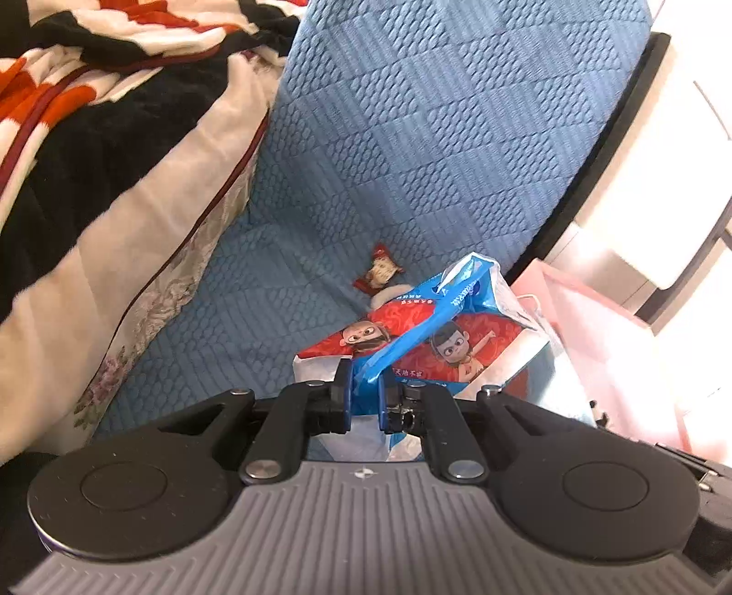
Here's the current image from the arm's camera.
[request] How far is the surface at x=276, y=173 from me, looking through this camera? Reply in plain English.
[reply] It's about 39.0 centimetres away.
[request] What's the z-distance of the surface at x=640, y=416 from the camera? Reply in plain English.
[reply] It's roughly 39.1 centimetres from the lens.
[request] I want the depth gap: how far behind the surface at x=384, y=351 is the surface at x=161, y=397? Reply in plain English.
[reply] 10.3 centimetres more distance.
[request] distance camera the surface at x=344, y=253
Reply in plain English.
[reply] Somewhere near 43.4 centimetres.
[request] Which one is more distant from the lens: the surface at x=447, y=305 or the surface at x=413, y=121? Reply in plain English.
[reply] The surface at x=413, y=121 is the more distant one.
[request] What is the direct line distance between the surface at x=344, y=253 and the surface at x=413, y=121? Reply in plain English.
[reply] Around 18.4 centimetres.
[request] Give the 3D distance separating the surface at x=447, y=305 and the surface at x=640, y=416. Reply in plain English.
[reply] Around 51.4 centimetres, point to point.
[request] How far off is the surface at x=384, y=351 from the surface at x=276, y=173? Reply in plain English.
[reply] Best guess: 32.3 centimetres.
